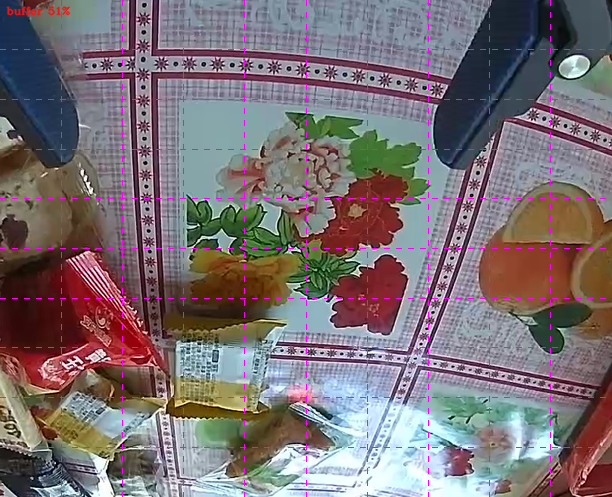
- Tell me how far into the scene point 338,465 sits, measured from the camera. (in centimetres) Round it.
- approx. 24 cm
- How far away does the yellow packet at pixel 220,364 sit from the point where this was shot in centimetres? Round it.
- approx. 17 cm
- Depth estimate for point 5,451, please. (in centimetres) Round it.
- approx. 21 cm
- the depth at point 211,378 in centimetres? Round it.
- approx. 17 cm
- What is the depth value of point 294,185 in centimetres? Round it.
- approx. 15 cm
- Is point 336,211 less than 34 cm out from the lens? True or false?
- true
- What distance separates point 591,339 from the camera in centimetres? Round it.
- approx. 19 cm
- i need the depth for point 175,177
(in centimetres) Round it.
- approx. 14 cm
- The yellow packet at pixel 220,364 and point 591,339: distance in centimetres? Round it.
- approx. 17 cm
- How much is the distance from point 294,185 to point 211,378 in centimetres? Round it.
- approx. 8 cm
